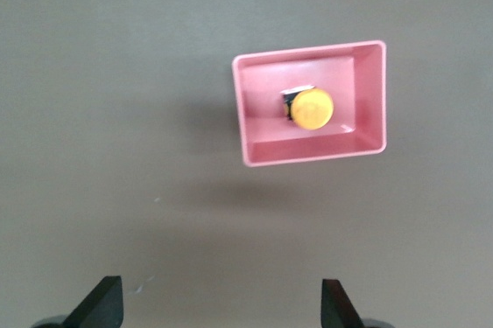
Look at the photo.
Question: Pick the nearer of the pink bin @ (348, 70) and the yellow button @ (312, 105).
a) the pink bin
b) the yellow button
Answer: b

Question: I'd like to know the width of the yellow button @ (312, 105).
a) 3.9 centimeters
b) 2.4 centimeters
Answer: a

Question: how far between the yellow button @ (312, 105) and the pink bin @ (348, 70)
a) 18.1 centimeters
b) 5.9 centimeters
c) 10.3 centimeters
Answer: c

